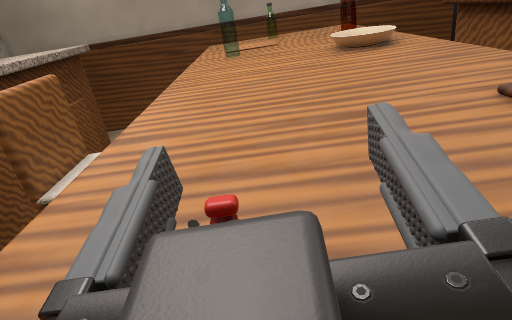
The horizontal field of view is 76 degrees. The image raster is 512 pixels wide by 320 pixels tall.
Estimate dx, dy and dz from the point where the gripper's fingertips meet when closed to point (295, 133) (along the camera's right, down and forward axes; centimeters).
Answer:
(6.5, -4.3, 42.7)

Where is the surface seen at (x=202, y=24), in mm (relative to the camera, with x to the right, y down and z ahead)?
(-537, -1359, 3273)

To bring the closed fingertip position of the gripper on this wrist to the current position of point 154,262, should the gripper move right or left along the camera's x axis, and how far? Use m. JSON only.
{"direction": "left", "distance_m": 0.022}

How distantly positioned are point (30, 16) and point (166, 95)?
10.301 feet

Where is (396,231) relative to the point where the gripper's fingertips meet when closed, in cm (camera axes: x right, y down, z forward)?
(13.0, 7.4, 15.7)

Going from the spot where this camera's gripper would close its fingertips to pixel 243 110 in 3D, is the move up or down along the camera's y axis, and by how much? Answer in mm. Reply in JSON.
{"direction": "up", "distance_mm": 112}

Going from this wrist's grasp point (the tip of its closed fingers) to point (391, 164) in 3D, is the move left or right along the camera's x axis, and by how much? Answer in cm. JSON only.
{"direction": "right", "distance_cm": 4.1}

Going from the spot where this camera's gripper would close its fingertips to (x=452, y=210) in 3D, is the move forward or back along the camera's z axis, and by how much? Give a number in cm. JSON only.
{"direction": "back", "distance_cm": 7.1}

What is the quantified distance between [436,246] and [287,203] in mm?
320

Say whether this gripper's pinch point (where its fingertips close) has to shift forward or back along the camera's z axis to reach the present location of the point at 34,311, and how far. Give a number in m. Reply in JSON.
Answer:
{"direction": "forward", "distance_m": 0.134}

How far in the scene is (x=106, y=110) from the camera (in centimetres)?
348.7

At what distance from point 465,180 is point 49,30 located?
404.2 cm

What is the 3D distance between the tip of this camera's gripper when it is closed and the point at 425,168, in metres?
0.074

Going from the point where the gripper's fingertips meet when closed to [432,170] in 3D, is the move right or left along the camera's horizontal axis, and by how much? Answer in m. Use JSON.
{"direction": "right", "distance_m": 0.049}

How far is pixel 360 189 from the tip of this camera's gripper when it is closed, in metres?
0.264

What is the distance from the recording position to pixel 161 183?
0.146 m

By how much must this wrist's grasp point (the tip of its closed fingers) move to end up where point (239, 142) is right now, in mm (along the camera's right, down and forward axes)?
(-35, -27, 429)

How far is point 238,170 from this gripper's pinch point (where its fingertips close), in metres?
0.330

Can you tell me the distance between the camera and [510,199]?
1.090 ft

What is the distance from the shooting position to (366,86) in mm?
792
